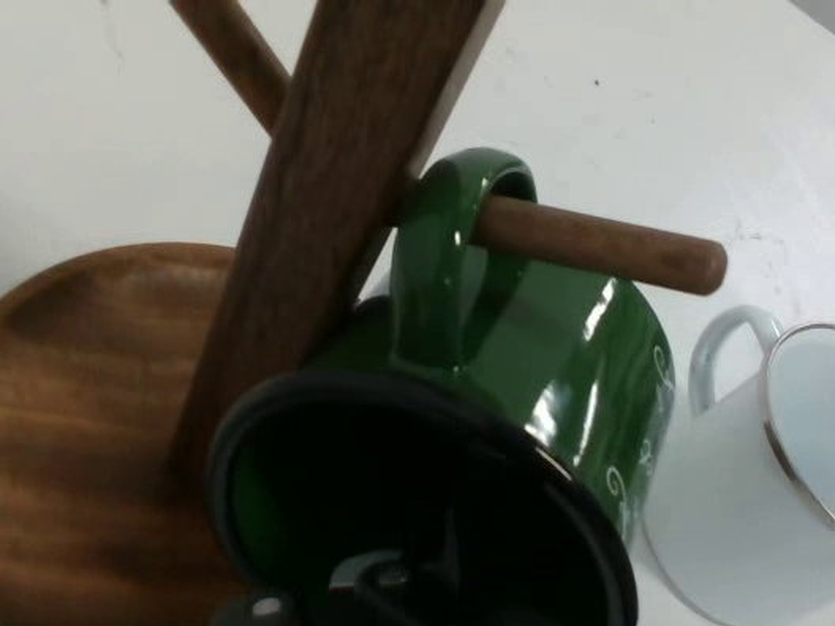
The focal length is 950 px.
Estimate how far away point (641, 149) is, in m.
0.456
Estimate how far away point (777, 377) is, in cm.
31.3
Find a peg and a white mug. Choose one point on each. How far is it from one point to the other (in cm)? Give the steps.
Peg: pixel (608, 250), depth ≈ 16.3 cm
White mug: pixel (821, 460), depth ≈ 34.5 cm
Gap in the image plane ≈ 10.9 cm
Depth gap = 34.5 − 16.3 = 18.2 cm
Distance = √(gap in the image plane² + depth gap²) = √(10.9² + 18.2²) = 21.2 cm
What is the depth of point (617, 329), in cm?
19.1
